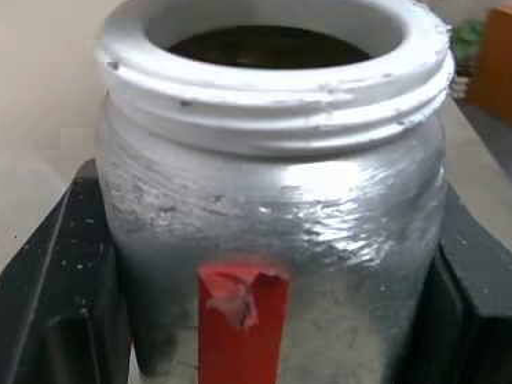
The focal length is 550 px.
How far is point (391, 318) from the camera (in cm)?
6.4
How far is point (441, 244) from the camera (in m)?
0.068
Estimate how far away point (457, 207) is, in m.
0.074
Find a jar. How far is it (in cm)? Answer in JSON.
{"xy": [270, 131], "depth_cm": 5.3}
